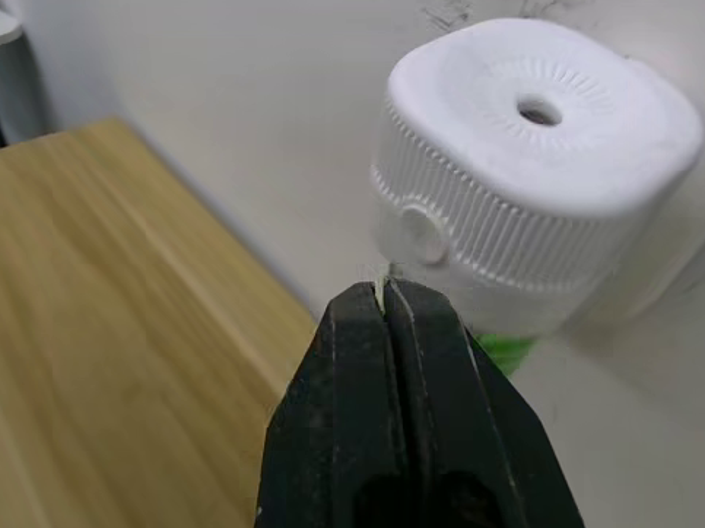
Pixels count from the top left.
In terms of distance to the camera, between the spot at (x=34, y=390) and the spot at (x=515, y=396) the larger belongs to the spot at (x=34, y=390).
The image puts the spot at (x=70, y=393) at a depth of 0.341 m.
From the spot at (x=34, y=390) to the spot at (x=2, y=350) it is 0.040 m.
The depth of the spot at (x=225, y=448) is 0.330 m.
